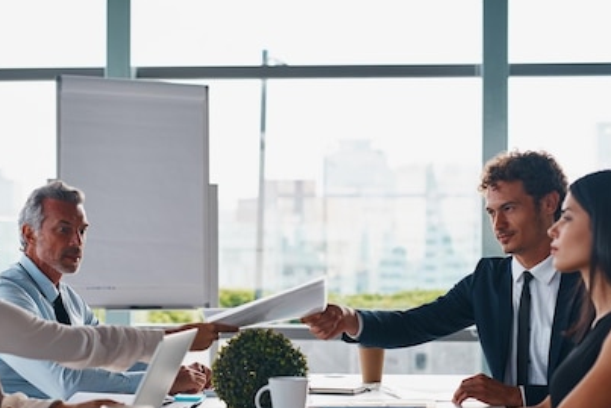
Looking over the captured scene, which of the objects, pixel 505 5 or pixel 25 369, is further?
pixel 505 5

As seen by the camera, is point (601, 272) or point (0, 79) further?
point (0, 79)

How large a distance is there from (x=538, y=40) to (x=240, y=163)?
175cm

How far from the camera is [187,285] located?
17.5ft

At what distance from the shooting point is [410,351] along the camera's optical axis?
234 inches

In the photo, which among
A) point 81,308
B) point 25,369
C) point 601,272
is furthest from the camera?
point 81,308

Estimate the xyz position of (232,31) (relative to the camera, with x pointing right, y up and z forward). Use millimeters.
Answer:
(-403, 955, 6103)

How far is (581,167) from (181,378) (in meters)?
3.48

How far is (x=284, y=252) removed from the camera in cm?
615

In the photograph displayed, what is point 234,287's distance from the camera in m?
6.16

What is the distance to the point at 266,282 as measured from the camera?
20.2ft

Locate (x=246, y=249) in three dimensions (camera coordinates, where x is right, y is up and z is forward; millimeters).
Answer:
(-333, -256, 6167)

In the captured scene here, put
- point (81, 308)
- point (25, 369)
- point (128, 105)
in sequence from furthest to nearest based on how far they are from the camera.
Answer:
1. point (128, 105)
2. point (81, 308)
3. point (25, 369)

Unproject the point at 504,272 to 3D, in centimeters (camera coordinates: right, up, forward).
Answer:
(65, -22, 361)

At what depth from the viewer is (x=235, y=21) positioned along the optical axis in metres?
6.11

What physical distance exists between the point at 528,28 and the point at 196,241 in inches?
85.1

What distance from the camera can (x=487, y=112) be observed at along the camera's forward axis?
5.85m

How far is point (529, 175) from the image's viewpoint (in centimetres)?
358

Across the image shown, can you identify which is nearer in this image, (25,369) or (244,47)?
(25,369)

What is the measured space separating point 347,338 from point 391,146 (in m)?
2.49

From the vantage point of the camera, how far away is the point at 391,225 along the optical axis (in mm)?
6136

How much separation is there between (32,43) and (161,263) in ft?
5.54

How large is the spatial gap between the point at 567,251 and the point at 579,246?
40mm
